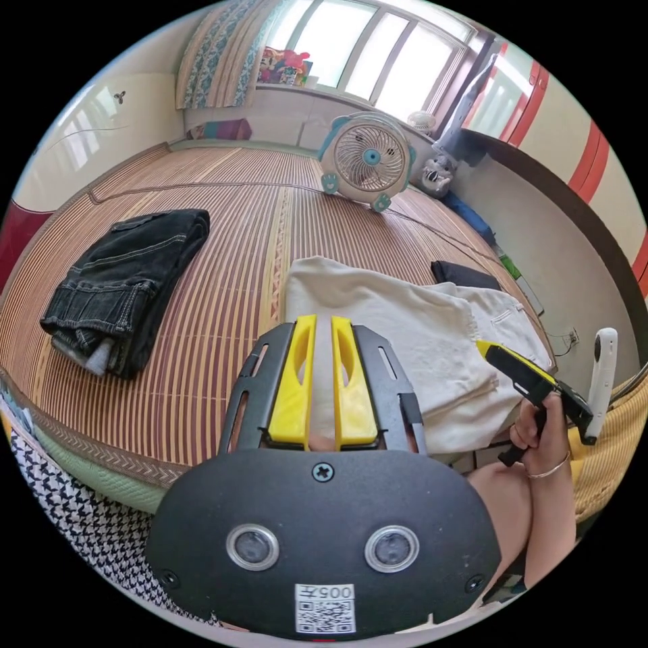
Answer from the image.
- delta depth point 287,206 vs point 402,339?
- 18 centimeters behind.
- How far is point 433,283 from where the picture was taken?
- The depth is 49 centimeters.
- what is distance of point 224,466 to the camera
- Somewhere near 5 centimeters.
- Can you tell if point 365,204 is closer to the camera than point 202,265? Reply YES or NO.
- NO
- How far away does point 480,435 sit from the point where this was shot?
- 26 centimeters, roughly.
- Roughly how far is point 287,206 from point 480,435 in the actual scene?
- roughly 73 centimeters
- Estimate the distance that separates point 365,204 and point 202,265.
- My estimate is 68 centimeters.
